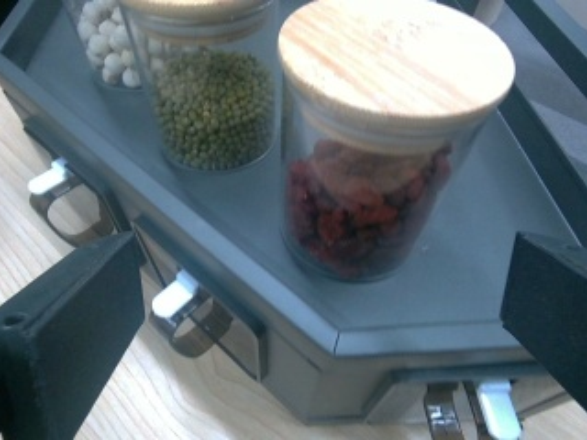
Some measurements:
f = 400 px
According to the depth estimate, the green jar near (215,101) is 7 inches from the camera.
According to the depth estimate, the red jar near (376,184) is 5 inches from the camera.
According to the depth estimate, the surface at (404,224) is 5 inches from the camera.
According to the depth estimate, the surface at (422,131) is 4 inches from the camera.
